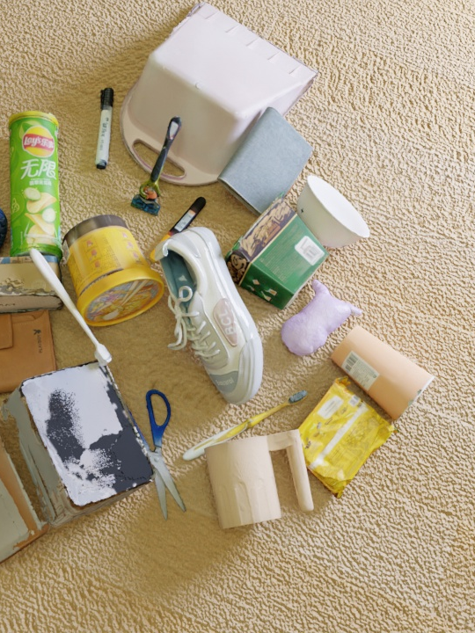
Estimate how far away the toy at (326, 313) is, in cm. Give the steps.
Endpoints: (337, 298), (296, 355)
Physical size ≈ 9.6 cm
Size in the image = √((337 - 296)² + (355 - 298)²) = 70 px
Focal length ≈ 810 px
Depth = focal length · physical size / size in the image = 810 · 9.6 / 70 = 111.1 cm
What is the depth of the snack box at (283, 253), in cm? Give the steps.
Endpoints: (300, 218), (238, 285)
Physical size ≈ 12.5 cm
Size in the image = √((300 - 238)² + (285 - 218)²) = 91 px
Depth = focal length · physical size / size in the image = 810 · 12.5 / 91 = 111.3 cm
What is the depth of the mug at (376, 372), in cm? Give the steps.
Endpoints: (345, 336), (415, 399)
Physical size ≈ 12.7 cm
Size in the image = √((415 - 345)² + (399 - 336)²) = 94 px
Depth = focal length · physical size / size in the image = 810 · 12.7 / 94 = 109.4 cm
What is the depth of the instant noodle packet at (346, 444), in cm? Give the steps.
Endpoints: (366, 402), (309, 470)
Physical size ≈ 11.7 cm
Size in the image = √((366 - 309)² + (470 - 402)²) = 89 px
Depth = focal length · physical size / size in the image = 810 · 11.7 / 89 = 106.5 cm
